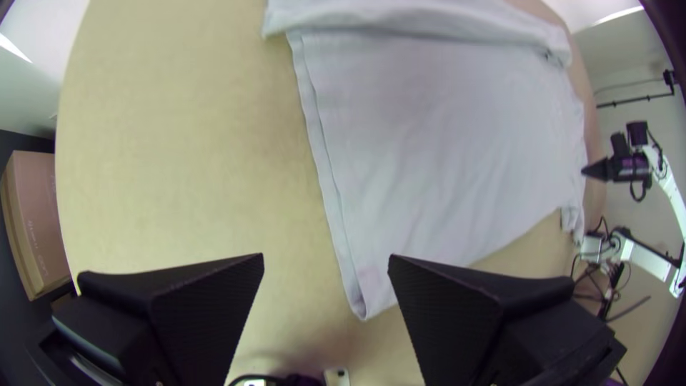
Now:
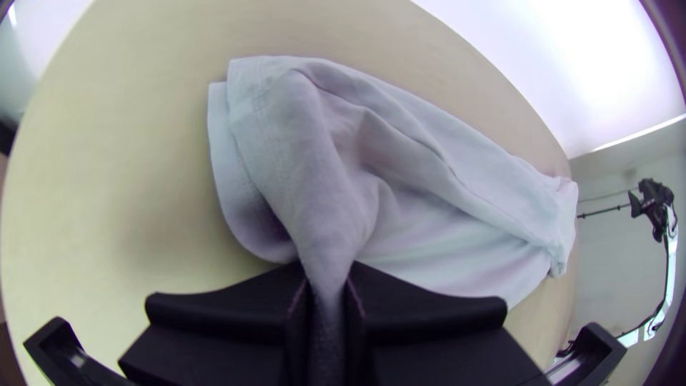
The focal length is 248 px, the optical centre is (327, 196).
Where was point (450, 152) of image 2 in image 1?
out of view
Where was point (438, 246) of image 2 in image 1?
[271, 29]
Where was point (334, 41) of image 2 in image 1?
out of view
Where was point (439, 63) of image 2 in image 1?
out of view
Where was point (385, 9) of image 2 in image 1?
out of view
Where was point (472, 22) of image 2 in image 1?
out of view
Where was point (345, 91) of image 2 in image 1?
out of view
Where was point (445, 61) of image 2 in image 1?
out of view
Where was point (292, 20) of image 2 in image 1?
out of view
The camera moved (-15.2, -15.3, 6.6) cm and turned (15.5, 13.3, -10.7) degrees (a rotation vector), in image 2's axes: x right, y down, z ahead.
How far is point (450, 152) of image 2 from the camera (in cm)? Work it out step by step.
Same point in image 1: out of view, so can't triangulate
Depth by eye ~ 17.8 cm
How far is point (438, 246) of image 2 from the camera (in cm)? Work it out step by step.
Same point in image 1: (271, 29)
Lens distortion: too large to triangulate
Depth by eye ~ 15.4 cm
